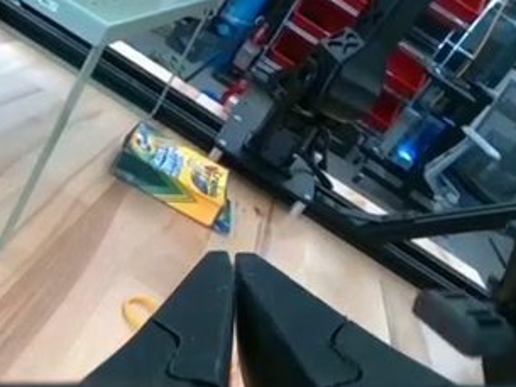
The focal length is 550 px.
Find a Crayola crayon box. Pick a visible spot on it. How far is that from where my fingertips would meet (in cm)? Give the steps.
Where the fingertips would meet: pixel (236, 281), depth ≈ 11.0 cm
Crayola crayon box: pixel (168, 169), depth ≈ 47.3 cm
Ahead = object depth - fingertip depth = 47.3 - 11.0 = 36.3 cm
Right of the fingertips ≈ -2.5 cm
Down from the fingertips ≈ -3.3 cm
Distance = √(ahead² + right² + down²) = √(36.3² + (-2.5)² + (-3.3)²) = 36.5 cm
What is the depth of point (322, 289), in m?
0.49
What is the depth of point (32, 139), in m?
0.44
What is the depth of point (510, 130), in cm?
312.9
